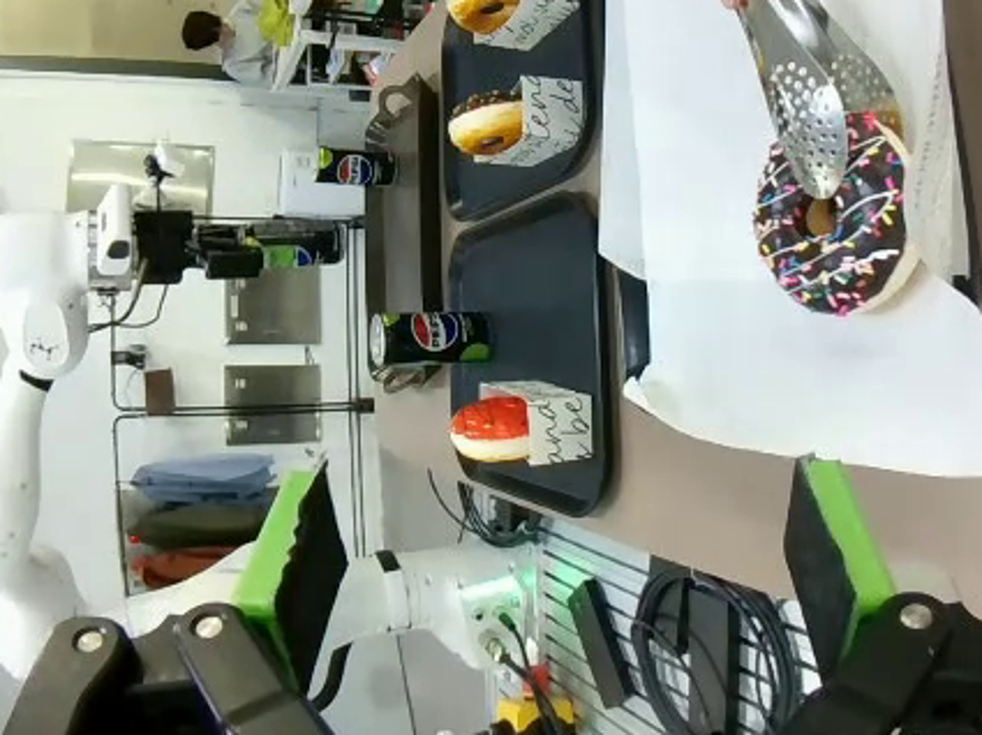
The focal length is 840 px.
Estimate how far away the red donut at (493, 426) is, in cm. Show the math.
Actual size ≈ 5.4 cm
Edge pixels: (491, 391), (491, 461)
Size in the image = 461 − 391 = 70 px
Depth = focal length × actual size / size in the image = 840 × 5.4 / 70 = 64.8 cm
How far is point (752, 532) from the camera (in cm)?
45.2
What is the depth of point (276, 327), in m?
3.67
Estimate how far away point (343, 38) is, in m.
3.00
